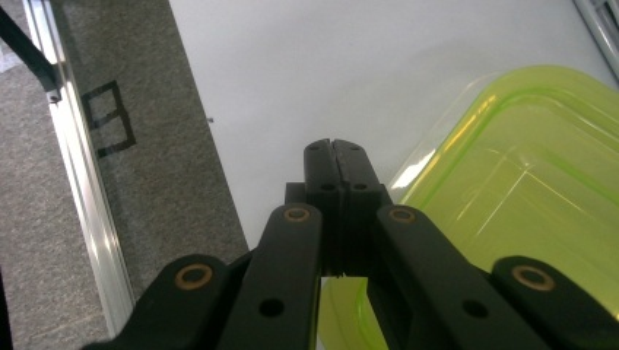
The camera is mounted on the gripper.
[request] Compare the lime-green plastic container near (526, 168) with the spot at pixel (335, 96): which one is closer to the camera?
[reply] The lime-green plastic container near (526, 168)
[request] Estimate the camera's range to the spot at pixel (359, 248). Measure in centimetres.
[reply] 8.7 cm
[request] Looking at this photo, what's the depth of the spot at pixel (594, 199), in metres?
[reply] 0.130 m
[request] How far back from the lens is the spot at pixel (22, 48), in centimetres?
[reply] 82.9 cm
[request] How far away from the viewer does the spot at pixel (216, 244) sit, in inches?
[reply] 33.5 in
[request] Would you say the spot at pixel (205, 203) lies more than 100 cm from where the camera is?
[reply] No
